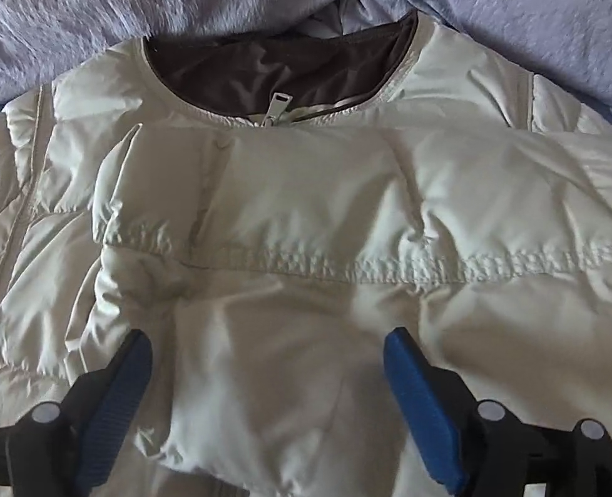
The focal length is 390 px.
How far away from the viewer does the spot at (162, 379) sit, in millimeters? 123 mm.
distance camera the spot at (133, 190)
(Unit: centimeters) 13.6 cm.
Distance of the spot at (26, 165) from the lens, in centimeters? 20.4 cm.
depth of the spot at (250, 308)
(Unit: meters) 0.134 m.
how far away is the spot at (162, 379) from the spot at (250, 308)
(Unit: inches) 1.6 in.
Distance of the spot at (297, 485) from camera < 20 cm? Yes.
